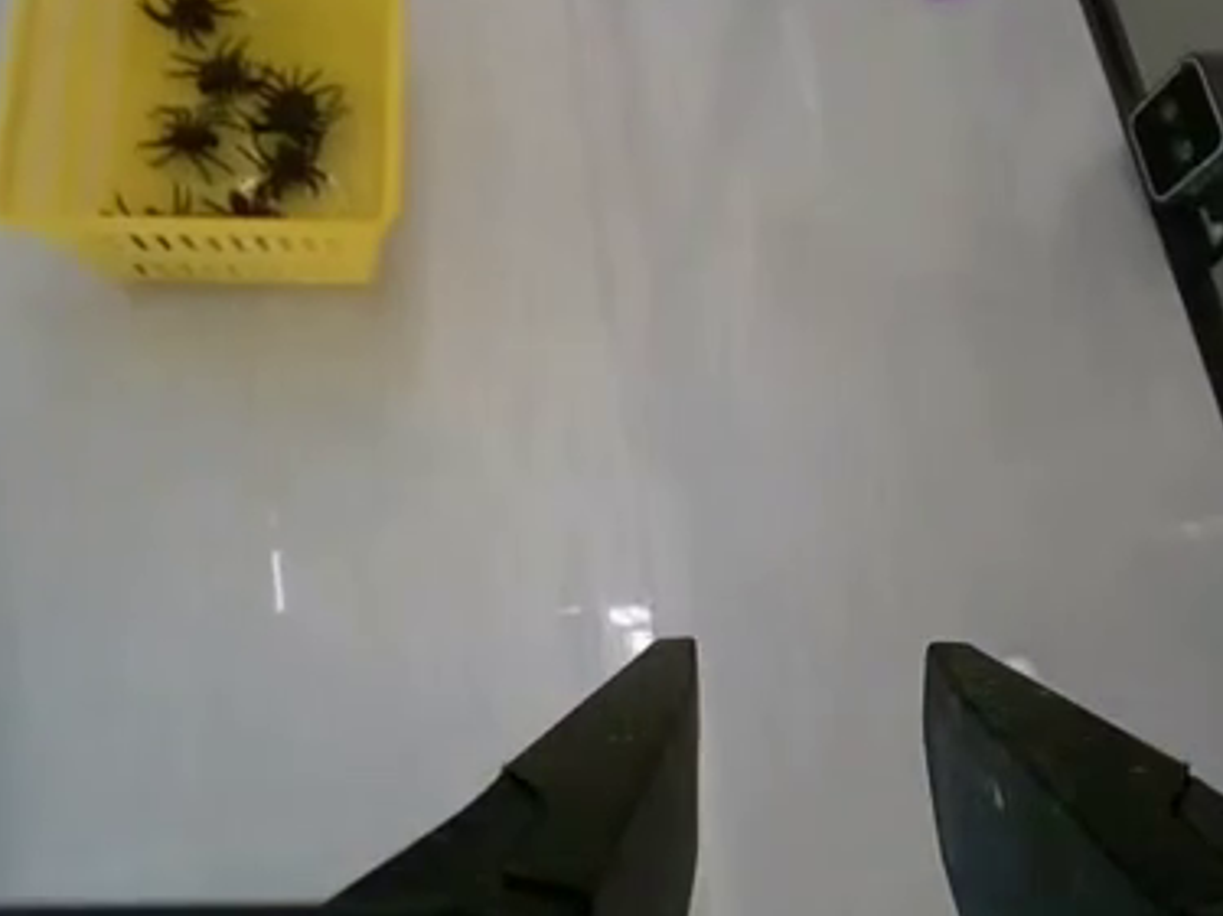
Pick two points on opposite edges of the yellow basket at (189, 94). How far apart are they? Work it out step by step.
True size ~ 12.4 cm
Opposite edges: (1, 94), (399, 94)
Apparent size = 399 - 1 = 398 px
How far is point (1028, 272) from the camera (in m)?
0.421
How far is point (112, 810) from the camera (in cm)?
30.5
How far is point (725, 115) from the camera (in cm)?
41.6
